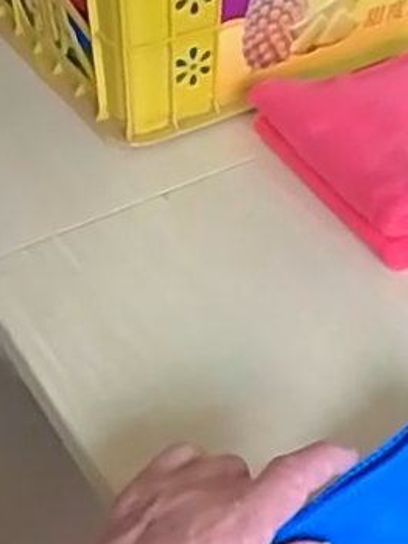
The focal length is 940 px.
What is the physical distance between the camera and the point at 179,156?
0.678 metres

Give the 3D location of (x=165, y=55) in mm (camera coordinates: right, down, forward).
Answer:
(-28, -156, 663)

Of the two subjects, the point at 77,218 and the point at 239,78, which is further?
the point at 239,78

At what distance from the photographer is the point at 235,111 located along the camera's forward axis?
0.724 meters

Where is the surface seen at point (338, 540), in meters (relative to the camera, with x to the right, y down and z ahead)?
(0.059, 0.116, 0.422)

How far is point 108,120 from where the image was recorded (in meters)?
0.709

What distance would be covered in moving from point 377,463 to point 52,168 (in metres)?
0.338

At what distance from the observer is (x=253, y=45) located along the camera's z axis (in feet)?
2.292

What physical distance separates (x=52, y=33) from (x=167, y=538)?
1.627 ft

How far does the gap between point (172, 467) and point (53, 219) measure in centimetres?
25.3

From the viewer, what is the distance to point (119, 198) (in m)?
0.639

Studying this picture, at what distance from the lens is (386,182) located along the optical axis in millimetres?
574

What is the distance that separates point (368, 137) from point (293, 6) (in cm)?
15.1

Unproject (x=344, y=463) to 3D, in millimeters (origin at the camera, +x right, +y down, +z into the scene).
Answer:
(62, 83, 416)

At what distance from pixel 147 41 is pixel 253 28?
0.285 ft

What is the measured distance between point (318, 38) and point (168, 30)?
0.146m

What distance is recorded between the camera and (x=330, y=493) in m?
0.434

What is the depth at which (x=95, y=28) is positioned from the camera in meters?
0.645

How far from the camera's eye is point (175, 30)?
65.4cm
